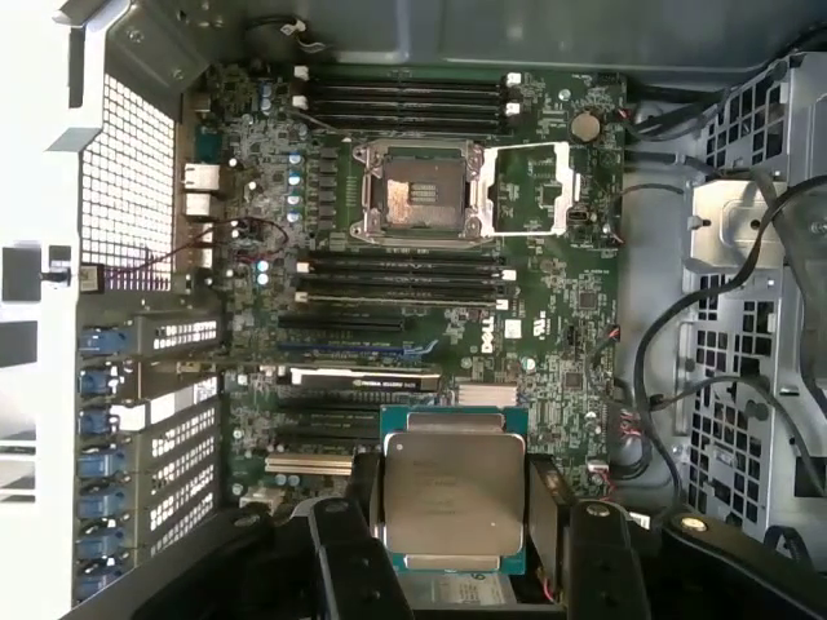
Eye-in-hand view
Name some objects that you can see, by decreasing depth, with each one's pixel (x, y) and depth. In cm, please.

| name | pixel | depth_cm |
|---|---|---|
| black cable | [636, 89] | 37.6 |
| black cable | [620, 473] | 37.3 |
| green computer motherboard | [425, 235] | 36.8 |
| black cable | [614, 215] | 36.8 |
| metal CPU socket | [414, 193] | 36.6 |
| black cable | [704, 168] | 36.5 |
| black cable | [613, 333] | 35.5 |
| black cable | [287, 25] | 31.5 |
| black cable | [755, 382] | 30.1 |
| black cable | [792, 540] | 29.3 |
| metal CPU socket | [446, 494] | 15.6 |

